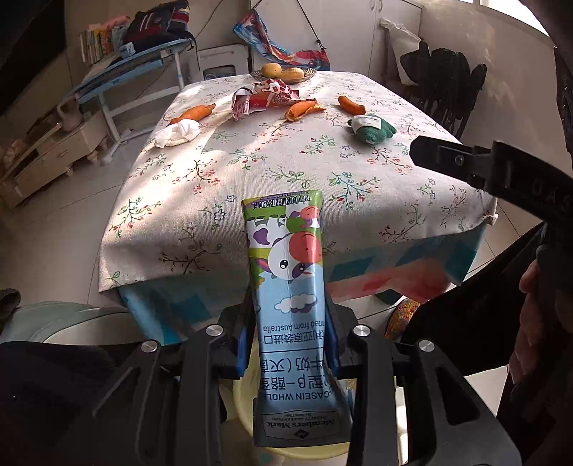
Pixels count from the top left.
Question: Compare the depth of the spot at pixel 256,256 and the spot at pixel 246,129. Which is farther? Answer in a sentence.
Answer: The farther one is the spot at pixel 246,129.

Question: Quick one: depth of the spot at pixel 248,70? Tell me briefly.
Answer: Roughly 105.2 cm.

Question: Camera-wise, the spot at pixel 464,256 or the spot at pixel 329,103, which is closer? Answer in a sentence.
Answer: The spot at pixel 464,256 is nearer.

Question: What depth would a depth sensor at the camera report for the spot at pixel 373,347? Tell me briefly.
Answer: Somewhere near 6.5 cm.

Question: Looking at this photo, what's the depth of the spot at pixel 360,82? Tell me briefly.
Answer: Close to 42.1 cm.

